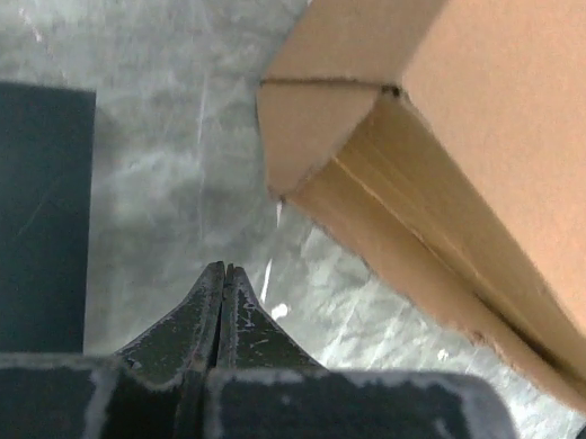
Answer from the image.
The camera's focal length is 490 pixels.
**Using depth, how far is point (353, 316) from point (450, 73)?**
About 4.8 inches, straight-line.

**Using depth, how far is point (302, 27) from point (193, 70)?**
About 1.5 inches, straight-line.

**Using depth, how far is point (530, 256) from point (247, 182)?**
About 3.7 inches, straight-line.

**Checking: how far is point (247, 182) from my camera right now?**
Depth: 6.6 inches.

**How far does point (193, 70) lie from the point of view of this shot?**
Approximately 5.8 inches.

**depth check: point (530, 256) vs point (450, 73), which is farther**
It's point (530, 256).

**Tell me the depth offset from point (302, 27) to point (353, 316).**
2.3 inches more distance.

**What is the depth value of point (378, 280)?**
Approximately 8.6 inches.

